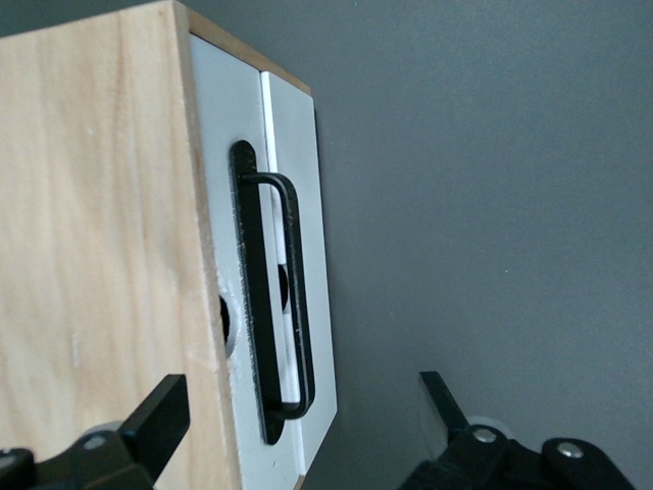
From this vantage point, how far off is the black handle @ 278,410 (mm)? About 272 mm from the camera.
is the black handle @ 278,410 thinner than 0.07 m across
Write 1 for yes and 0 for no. 1
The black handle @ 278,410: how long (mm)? Around 165 mm long.
